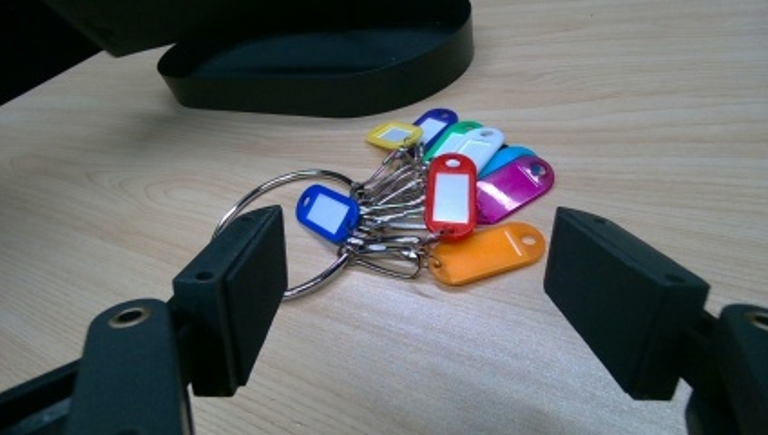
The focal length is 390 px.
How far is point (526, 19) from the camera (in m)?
0.32
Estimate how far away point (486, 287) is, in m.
0.15
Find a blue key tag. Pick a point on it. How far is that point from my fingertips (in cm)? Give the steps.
Where the fingertips would meet: pixel (414, 247), depth ≈ 11.2 cm
Blue key tag: pixel (326, 209), depth ≈ 18.7 cm
Forward = object depth - fingertip depth = 18.7 - 11.2 = 7.5 cm
Right of the fingertips ≈ -3.5 cm
Down from the fingertips ≈ -1.3 cm
Straight-line distance = √(forward² + right² + down²) = √(7.5² + (-3.5)² + (-1.3)²) = 8.4 cm
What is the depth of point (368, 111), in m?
0.26
